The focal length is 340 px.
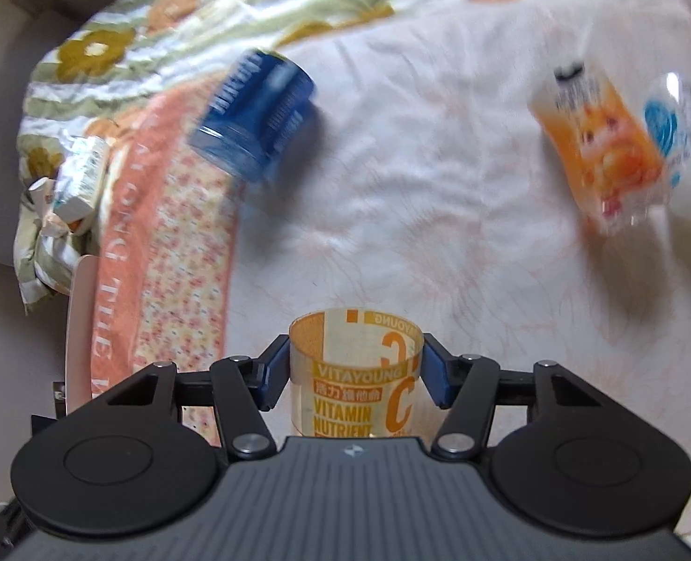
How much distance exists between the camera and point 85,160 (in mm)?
578

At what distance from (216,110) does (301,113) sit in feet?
0.22

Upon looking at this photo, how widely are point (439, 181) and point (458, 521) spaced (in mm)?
194

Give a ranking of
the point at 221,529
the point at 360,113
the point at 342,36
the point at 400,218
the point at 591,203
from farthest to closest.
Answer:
the point at 342,36
the point at 360,113
the point at 400,218
the point at 591,203
the point at 221,529

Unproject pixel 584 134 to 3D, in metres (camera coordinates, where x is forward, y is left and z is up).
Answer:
(0.130, -0.117, 0.070)

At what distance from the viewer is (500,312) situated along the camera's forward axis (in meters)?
0.18

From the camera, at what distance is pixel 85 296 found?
289 millimetres

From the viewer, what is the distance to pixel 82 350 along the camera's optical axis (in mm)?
281

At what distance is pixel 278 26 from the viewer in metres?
0.56

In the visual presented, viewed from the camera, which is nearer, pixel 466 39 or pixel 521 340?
pixel 521 340

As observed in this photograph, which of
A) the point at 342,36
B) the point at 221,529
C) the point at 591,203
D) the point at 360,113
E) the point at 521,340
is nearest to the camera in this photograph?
the point at 221,529

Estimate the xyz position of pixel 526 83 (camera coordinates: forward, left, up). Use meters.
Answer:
(0.190, -0.126, 0.135)

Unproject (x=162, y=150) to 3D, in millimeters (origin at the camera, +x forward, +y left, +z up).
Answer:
(312, 193, 133)

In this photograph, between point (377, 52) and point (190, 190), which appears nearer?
point (377, 52)

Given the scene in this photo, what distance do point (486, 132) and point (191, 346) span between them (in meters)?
0.26

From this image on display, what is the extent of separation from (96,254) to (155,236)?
0.52m

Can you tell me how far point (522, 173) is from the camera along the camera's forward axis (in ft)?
0.61

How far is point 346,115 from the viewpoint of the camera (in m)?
0.24

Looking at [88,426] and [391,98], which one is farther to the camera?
[391,98]

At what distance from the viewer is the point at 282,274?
23.2cm

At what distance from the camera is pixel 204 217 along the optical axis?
268 mm

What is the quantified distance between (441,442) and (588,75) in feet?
0.61

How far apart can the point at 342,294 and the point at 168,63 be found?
2.860 feet
